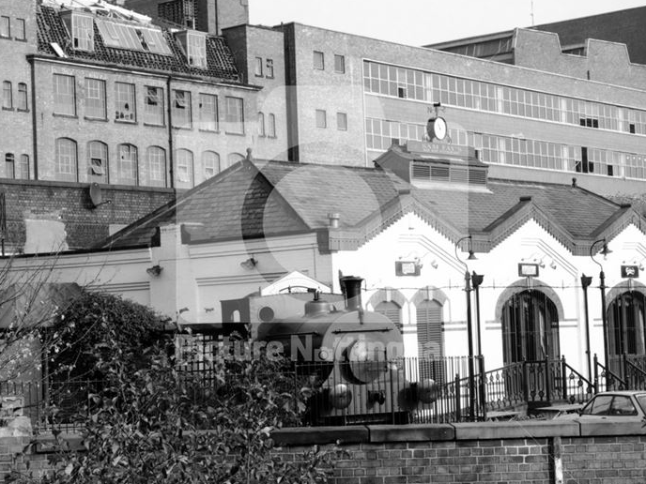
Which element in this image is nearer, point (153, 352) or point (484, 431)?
point (153, 352)

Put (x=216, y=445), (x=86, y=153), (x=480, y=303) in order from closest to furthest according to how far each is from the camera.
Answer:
1. (x=216, y=445)
2. (x=480, y=303)
3. (x=86, y=153)

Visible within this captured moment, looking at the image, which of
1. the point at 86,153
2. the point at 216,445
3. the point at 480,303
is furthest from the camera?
the point at 86,153

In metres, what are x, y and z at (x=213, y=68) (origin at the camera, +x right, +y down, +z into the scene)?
(-6.49, -10.34, 75.38)

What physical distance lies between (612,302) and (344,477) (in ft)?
81.3

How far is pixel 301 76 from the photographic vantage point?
7826cm

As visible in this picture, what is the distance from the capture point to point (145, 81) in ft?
232

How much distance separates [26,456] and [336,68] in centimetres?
6775

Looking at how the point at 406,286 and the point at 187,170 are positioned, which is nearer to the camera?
the point at 406,286

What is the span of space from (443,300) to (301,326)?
30.0 ft

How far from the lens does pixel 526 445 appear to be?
47.5 ft

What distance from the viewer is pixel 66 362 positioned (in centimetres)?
2596

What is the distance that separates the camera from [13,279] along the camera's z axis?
3466 centimetres

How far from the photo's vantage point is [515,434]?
14.4 m

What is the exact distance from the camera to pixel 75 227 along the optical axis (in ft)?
137

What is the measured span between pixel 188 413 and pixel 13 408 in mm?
3675

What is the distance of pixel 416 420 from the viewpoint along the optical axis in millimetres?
24229

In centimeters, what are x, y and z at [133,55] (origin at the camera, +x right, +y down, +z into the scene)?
(-1060, -1044, 7113)

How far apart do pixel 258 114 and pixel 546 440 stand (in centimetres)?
6391

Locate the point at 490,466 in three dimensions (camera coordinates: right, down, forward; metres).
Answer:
(1.88, 2.53, 14.33)

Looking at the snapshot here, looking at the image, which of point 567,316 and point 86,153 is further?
point 86,153

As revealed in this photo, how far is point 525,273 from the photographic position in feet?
113

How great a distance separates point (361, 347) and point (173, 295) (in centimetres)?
1001
